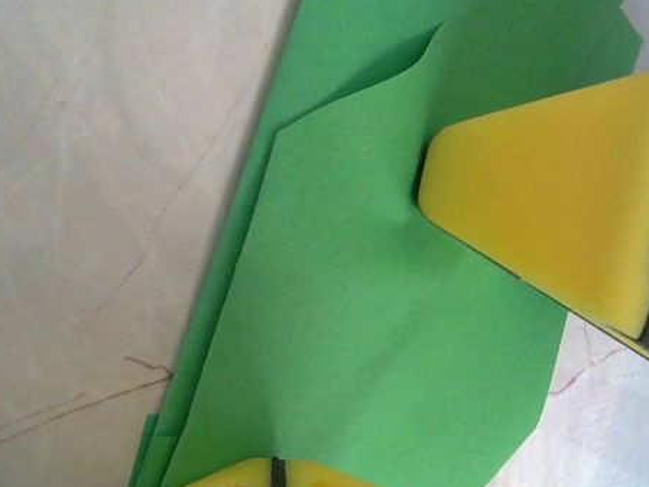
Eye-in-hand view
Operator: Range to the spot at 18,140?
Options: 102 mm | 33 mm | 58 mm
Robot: 58 mm
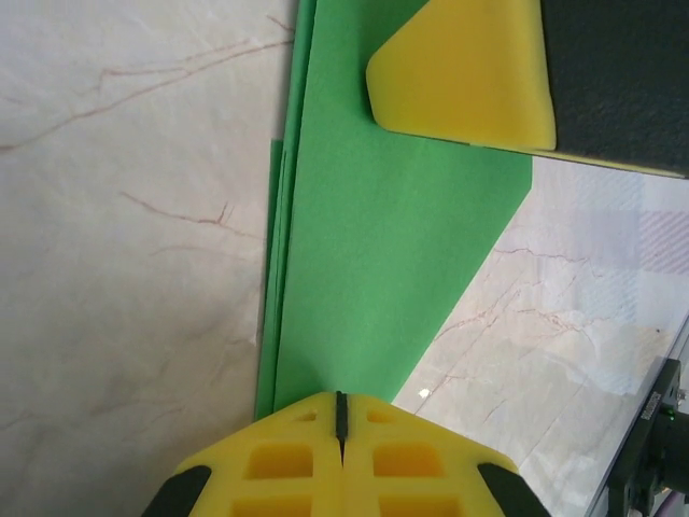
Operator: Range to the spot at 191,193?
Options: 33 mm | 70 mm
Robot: 70 mm
